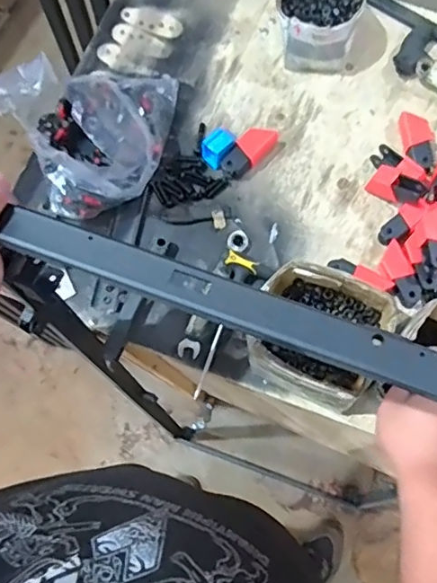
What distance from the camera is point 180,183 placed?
2.524ft

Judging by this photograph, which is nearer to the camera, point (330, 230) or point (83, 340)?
point (83, 340)

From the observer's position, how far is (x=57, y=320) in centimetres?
62.1

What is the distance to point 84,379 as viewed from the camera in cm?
149.5

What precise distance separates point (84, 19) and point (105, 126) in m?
0.37

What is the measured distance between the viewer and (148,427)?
1.44m

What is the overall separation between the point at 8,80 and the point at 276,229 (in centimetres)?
38.6

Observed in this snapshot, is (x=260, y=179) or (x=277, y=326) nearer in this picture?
(x=277, y=326)

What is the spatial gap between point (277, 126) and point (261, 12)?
0.20 metres

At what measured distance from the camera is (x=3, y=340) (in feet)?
5.20

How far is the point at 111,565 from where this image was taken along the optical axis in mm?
284

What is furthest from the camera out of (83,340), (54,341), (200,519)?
(54,341)

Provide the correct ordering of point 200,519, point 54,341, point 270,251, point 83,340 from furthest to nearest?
1. point 54,341
2. point 270,251
3. point 83,340
4. point 200,519

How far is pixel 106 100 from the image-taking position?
0.79 m

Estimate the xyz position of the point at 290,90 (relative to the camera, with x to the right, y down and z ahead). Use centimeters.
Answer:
(10.8, -29.0, 81.8)

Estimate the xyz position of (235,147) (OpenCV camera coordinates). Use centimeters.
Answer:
(2.5, -19.1, 76.1)

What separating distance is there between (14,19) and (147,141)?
1525 mm

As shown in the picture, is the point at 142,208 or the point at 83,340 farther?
the point at 142,208

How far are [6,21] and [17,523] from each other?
2.03 metres

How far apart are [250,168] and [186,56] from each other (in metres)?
0.21

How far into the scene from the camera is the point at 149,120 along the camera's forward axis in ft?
2.54

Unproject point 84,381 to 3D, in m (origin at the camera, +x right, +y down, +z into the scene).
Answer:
(-0.348, 0.241, 1.490)

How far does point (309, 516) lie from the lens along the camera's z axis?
4.299 ft
